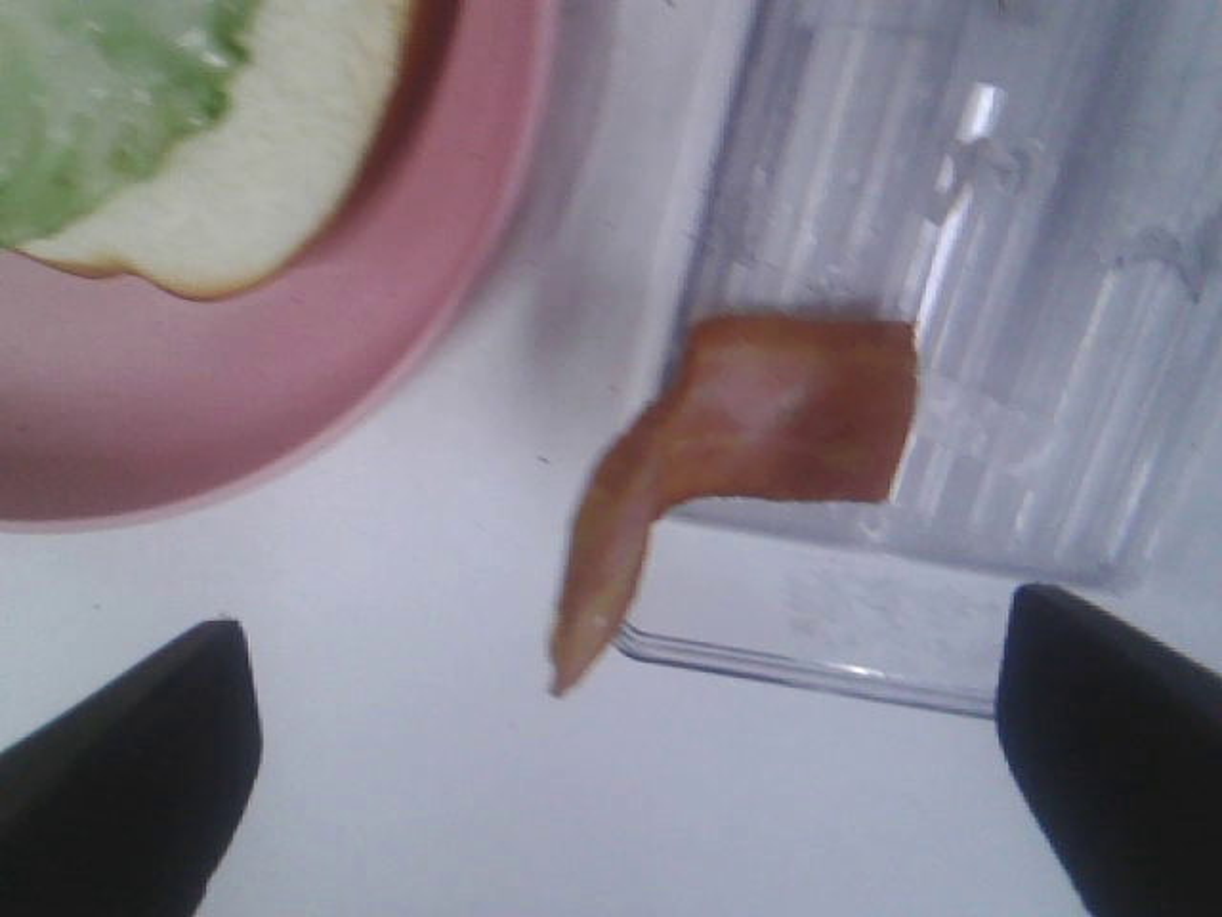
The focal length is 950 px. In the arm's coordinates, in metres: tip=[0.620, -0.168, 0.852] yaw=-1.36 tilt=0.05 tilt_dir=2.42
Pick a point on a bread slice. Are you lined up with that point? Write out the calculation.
Bread slice: pixel (243, 191)
Spot straight below the gripper: (616, 564)
Offset right in the image ≈ -0.071 m
Offset up in the image ≈ 0.045 m
Image right, in the arm's axes = (cos(yaw), sin(yaw)) = (cos(-1.36), sin(-1.36)) = (0.209, -0.978)
Image up, in the arm's axes = (-sin(yaw), cos(yaw)) = (0.978, 0.209)
Move = offset right × image right + offset up × image up = -0.071 × (0.209, -0.978) + 0.045 × (0.978, 0.209) = (0.029, 0.079) m
Goal = tip + move = (0.620, -0.168) + (0.029, 0.079) = (0.649, -0.089) m
Distance to move = √(0.029² + 0.079²) = 0.084 m
Lined up (within 0.02 m)? 0.084 ≥ 0.02, so no
